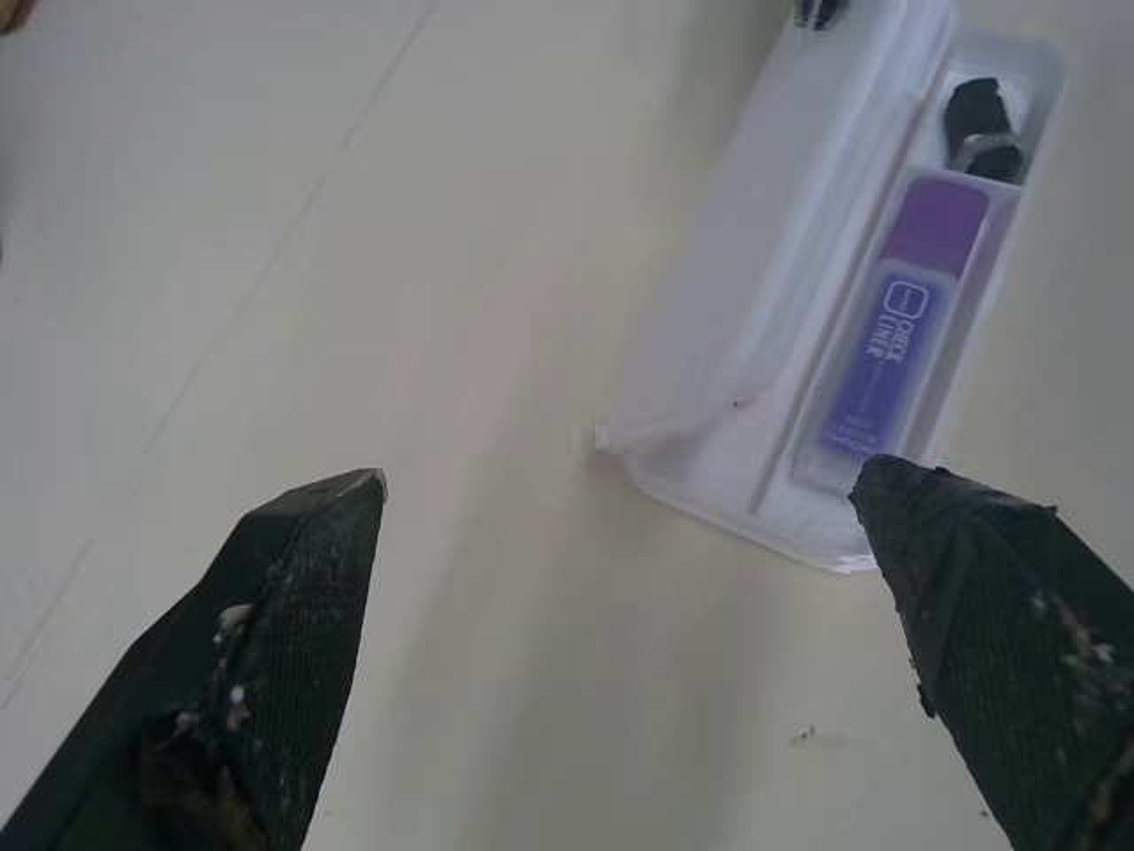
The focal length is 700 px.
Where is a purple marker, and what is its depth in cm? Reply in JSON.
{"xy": [915, 275], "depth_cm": 21.8}
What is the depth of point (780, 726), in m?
0.198
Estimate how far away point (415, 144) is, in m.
0.300
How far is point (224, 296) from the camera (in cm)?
29.3
